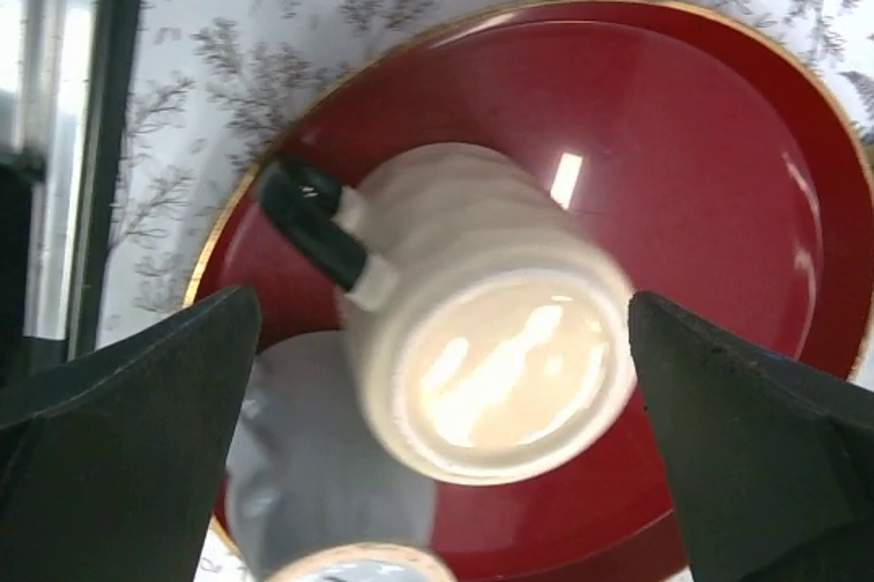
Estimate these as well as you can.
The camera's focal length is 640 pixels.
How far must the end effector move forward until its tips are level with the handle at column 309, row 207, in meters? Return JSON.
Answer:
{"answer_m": 0.037}
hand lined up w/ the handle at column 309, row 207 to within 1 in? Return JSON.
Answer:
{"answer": false}
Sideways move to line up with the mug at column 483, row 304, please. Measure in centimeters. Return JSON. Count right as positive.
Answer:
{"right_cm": 1.1}
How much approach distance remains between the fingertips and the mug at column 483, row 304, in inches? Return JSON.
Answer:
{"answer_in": 0.3}
